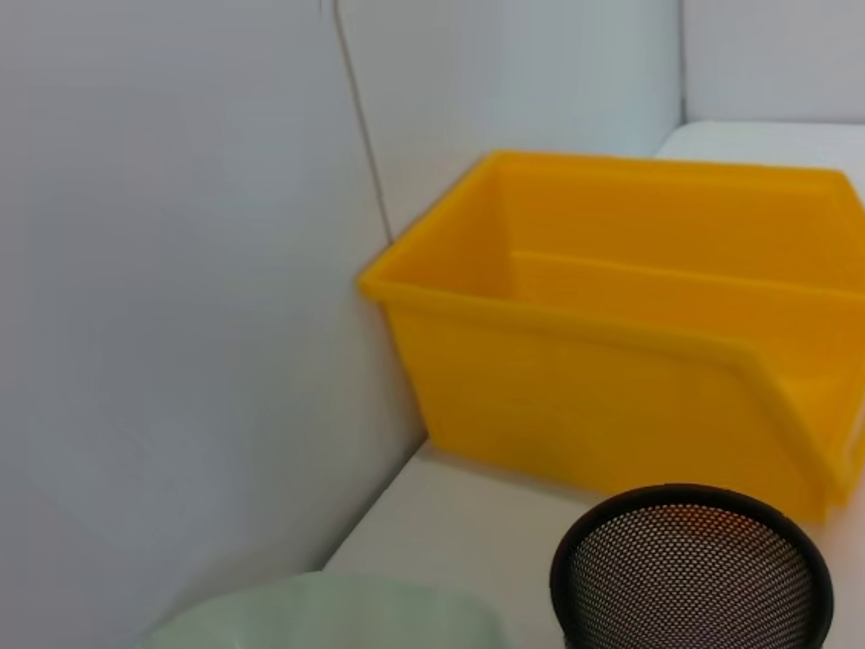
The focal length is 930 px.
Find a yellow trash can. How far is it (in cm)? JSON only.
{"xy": [614, 325], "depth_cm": 37.7}
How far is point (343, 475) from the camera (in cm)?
47.4
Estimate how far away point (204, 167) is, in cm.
35.7
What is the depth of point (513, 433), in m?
0.464
